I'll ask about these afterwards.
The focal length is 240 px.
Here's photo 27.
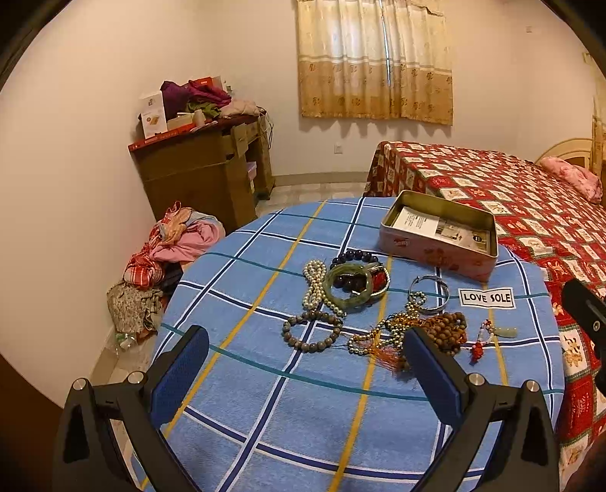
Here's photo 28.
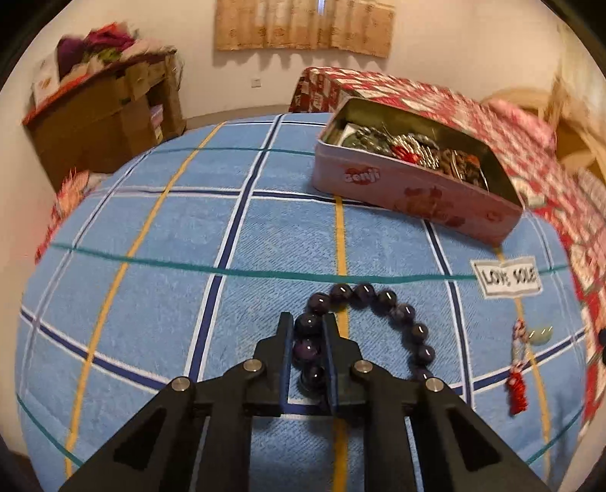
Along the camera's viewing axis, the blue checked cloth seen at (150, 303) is 12.4 cm out.
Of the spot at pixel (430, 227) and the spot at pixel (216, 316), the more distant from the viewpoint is the spot at pixel (430, 227).
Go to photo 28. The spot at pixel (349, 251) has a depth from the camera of 16.0 cm.
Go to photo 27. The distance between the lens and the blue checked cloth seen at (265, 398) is 18.4 cm.
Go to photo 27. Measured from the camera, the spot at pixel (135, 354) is 83.0 cm away.
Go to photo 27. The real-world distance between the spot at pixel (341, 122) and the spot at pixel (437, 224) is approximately 194.7 cm.
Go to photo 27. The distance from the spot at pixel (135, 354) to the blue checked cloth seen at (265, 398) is 107.5 cm.
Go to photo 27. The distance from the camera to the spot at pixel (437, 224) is 40.8 cm.
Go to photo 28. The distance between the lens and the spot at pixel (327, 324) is 10.6 cm.
